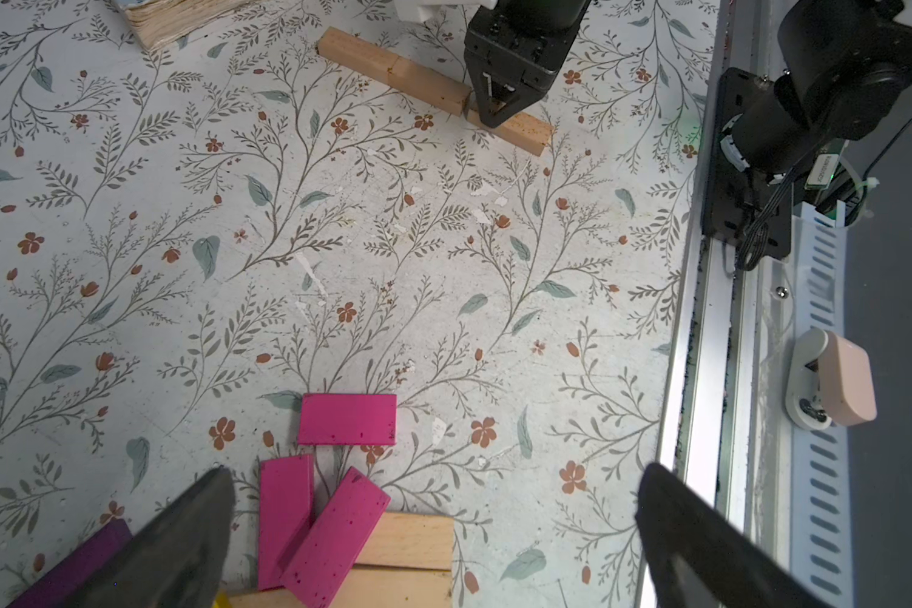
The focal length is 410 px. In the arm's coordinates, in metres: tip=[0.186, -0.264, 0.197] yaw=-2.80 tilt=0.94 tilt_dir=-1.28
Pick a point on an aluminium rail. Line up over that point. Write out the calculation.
Aluminium rail: pixel (702, 395)
Where the gripper would land: (414, 477)
Offset right in the picture ≈ 0.208 m
Offset up in the picture ≈ 0.047 m
Picture right, in the arm's axes = (cos(yaw), sin(yaw)) = (cos(-2.80), sin(-2.80)) = (-0.942, -0.335)
Picture up, in the arm's axes = (-sin(yaw), cos(yaw)) = (0.335, -0.942)
Move = offset right × picture right + offset up × picture up = 0.208 × (-0.942, -0.335) + 0.047 × (0.335, -0.942) = (-0.180, -0.114) m
New position = tip + move = (0.186, -0.264) + (-0.180, -0.114) = (0.006, -0.378) m
Distance to move = √((-0.180)² + (-0.114)²) = 0.213 m
Lined up to begin with (within 0.02 m)? 0.213 ≥ 0.02, so no
